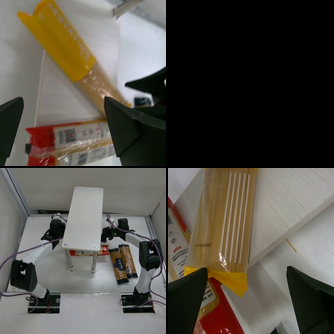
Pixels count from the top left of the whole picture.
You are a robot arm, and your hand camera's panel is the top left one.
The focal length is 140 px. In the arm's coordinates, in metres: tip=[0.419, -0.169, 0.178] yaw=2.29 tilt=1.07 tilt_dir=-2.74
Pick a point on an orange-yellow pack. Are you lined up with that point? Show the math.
Orange-yellow pack: at (60, 45)
Spot straight below the gripper: (28, 99)
Error right in the picture ≈ 0.037 m
Error up in the picture ≈ 0.098 m
Picture right, in the arm's axes = (cos(yaw), sin(yaw)) = (cos(2.29), sin(2.29)) = (-0.659, 0.752)
Picture up, in the arm's axes = (-sin(yaw), cos(yaw)) = (-0.752, -0.659)
Move = error right × picture right + error up × picture up = 0.037 × (-0.659, 0.752) + 0.098 × (-0.752, -0.659) = (-0.098, -0.037) m
New position = tip + move = (0.419, -0.169) + (-0.098, -0.037) = (0.321, -0.206) m
Length of the move = √((-0.098)² + (-0.037)²) = 0.105 m
Lined up (within 0.02 m)? 0.105 ≥ 0.02, so no
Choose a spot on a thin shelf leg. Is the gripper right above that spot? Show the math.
Thin shelf leg: at (126, 7)
Spot straight below the gripper: (28, 99)
Error right in the picture ≈ 0.204 m
Error up in the picture ≈ 0.218 m
Picture right, in the arm's axes = (cos(yaw), sin(yaw)) = (cos(2.29), sin(2.29)) = (-0.659, 0.752)
Picture up, in the arm's axes = (-sin(yaw), cos(yaw)) = (-0.752, -0.659)
Move = error right × picture right + error up × picture up = 0.204 × (-0.659, 0.752) + 0.218 × (-0.752, -0.659) = (-0.298, 0.010) m
New position = tip + move = (0.419, -0.169) + (-0.298, 0.010) = (0.121, -0.159) m
Length of the move = √((-0.298)² + 0.010²) = 0.298 m
Lined up (within 0.02 m)? 0.298 ≥ 0.02, so no
